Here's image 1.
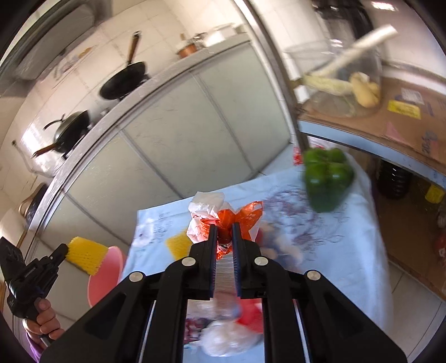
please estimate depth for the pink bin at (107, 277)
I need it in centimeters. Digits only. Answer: 42.4
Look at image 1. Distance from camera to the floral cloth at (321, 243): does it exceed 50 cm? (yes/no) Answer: no
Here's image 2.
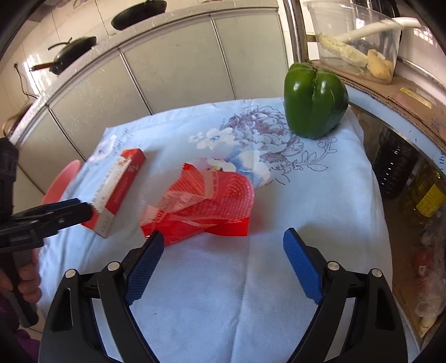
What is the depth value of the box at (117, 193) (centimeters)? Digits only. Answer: 19.2
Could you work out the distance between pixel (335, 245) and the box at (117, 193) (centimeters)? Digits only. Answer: 24.3
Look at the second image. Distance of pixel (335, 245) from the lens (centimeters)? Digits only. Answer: 10.6
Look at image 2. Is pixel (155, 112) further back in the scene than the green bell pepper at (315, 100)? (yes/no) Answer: yes
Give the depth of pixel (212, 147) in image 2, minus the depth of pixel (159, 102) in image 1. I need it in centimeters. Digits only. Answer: -39.7
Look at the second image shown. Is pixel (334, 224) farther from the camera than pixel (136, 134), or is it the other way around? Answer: pixel (136, 134)
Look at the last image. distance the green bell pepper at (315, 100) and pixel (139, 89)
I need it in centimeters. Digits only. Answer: 68.6
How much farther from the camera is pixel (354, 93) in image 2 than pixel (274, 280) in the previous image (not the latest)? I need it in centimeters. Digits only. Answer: 14.2
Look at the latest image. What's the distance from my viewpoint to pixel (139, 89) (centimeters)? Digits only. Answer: 56.6
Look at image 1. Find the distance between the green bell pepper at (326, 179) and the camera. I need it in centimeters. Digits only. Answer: 17.6
